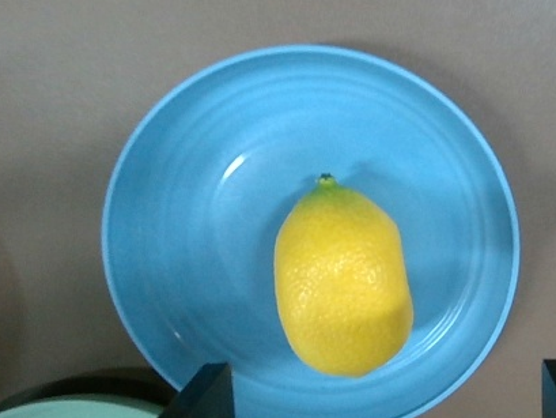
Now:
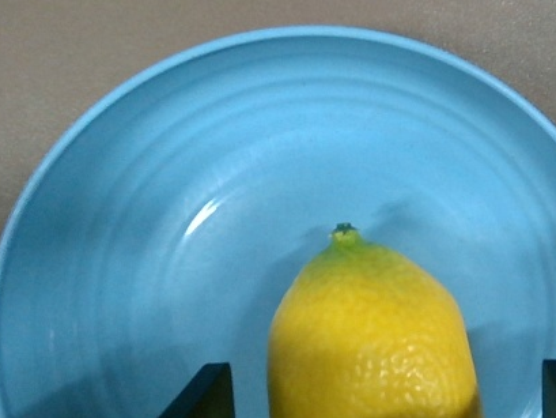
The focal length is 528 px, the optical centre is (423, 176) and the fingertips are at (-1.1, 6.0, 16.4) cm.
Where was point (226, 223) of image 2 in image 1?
[250, 171]
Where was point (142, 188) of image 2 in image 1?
[195, 146]
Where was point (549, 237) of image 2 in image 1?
[469, 189]
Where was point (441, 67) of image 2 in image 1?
[391, 73]
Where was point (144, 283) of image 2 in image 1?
[197, 208]
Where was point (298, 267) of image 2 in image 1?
[296, 201]
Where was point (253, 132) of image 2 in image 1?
[269, 110]
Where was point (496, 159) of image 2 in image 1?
[433, 135]
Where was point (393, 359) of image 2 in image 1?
[347, 254]
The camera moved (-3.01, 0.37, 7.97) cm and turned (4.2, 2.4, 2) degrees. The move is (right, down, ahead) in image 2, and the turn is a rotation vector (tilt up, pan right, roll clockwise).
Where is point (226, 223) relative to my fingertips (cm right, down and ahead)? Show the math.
Match in image 1: (250, 171)
Lens distortion: small
Without the rotation = (250, 171) rotated by (-4.2, -2.4, -2) degrees = (225, 217)
Parallax in y = 217 − 223 = -6 px, too small to triangulate
Estimated depth ≈ 16.6 cm
Right of the camera = (x − centre x) × depth ÷ focal length = (226 − 423) × 16.6 ÷ 528 = -6.2 cm
Down from the camera = (y − centre y) × depth ÷ focal length = (223 − 176) × 16.6 ÷ 528 = 1.5 cm
From the fingertips = (right, down, depth) − fingertips = (-6.2, 1.5, 16.6) − (-1.1, 6.0, 16.4) = (-5.1, -4.5, 0.2) cm
Would the fingertips close on that exact spot? no
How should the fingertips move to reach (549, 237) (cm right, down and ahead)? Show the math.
Match in image 1: (469, 189)
Lens distortion: small
Without the rotation = (469, 189) rotated by (-4.2, -2.4, -2) degrees = (448, 227)
Parallax in x = 448 − 549 = -101 px
Pixels from centre = 448 − 423 = 25 px
Depth = (focal length × move right − pixels from centre × move ahead) ÷ parallax = (528 × (-3.01) − 25 × 7.97) ÷ (-101) = (-1589.28 − 199.25) ÷ (-101) = -1788.53 ÷ (-101) = 17.7 cm
Right of the camera = (x − centre x) × depth ÷ focal length = (549 − 423) × 17.7 ÷ 528 = 4.2 cm
Down from the camera = (y − centre y) × depth ÷ focal length = (237 − 176) × 17.7 ÷ 528 = 2.0 cm
From the fingertips = (right, down, depth) − fingertips = (4.2, 2.0, 17.7) − (-1.1, 6.0, 16.4) = (5.3, -4.0, 1.3) cm
Would the fingertips close on that exact spot? no
